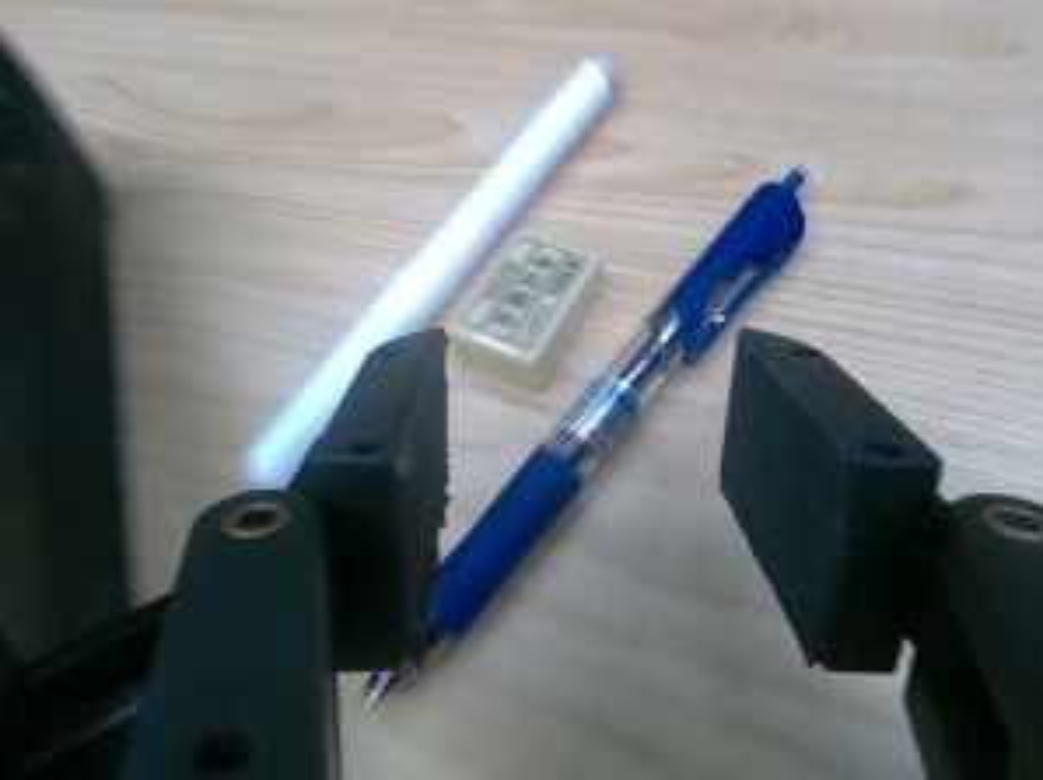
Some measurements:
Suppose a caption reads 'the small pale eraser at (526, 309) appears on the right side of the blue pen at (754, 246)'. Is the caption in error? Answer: yes
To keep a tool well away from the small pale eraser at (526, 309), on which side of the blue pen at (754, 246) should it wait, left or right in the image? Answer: right
